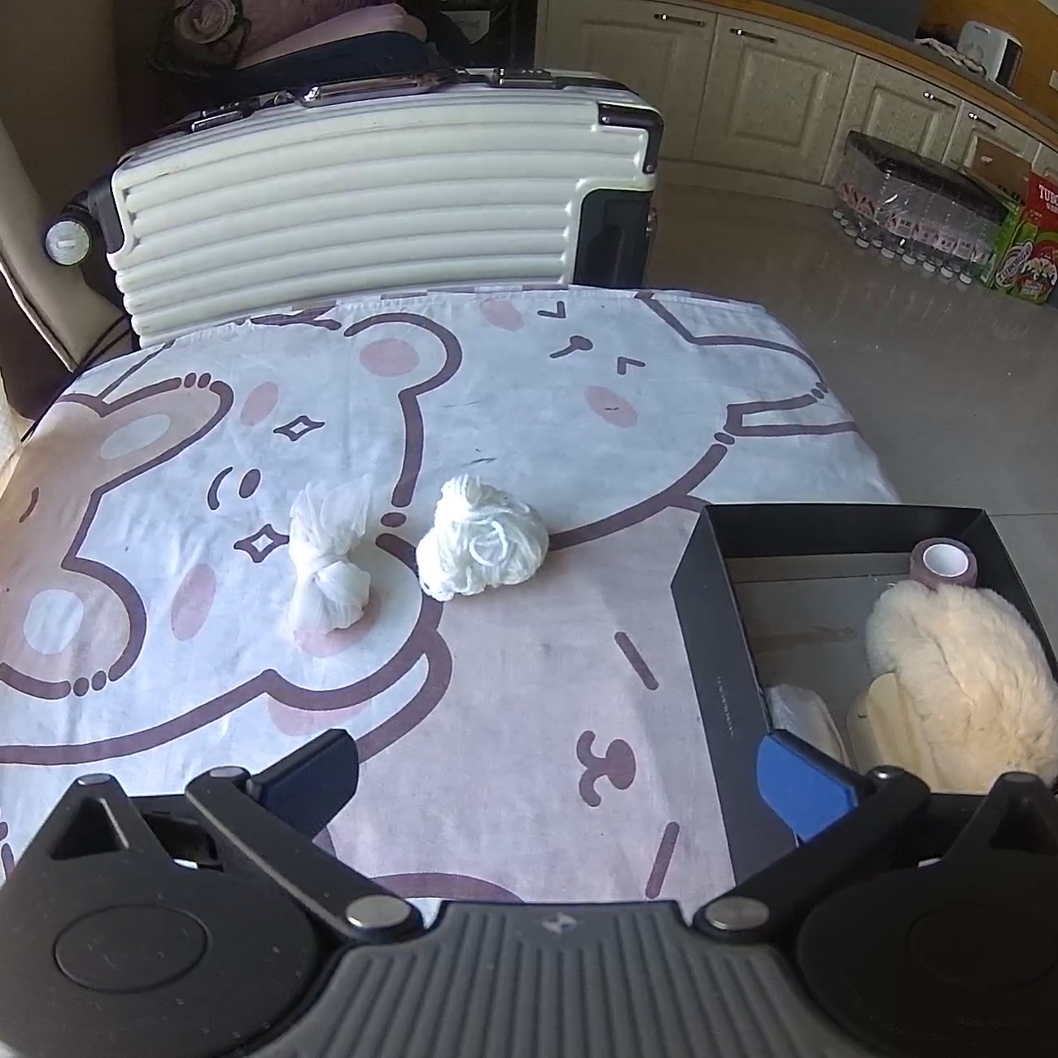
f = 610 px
left or right: which way does the white yarn ball go to reach the black box at column 710, row 651?
right
depth check: moving the fluffy cream mitten to the cream ribbed suitcase at column 365, row 212, does it go closer to the camera or farther from it?
farther
Does the white yarn ball have a width smaller than 4 cm?
Nope.
